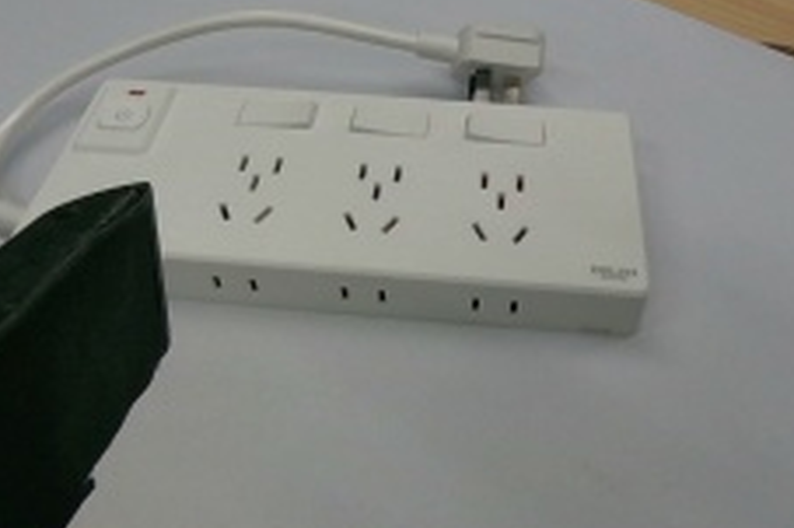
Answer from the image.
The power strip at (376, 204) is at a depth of 26.5 centimetres.
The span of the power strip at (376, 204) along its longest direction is 21.1 centimetres.
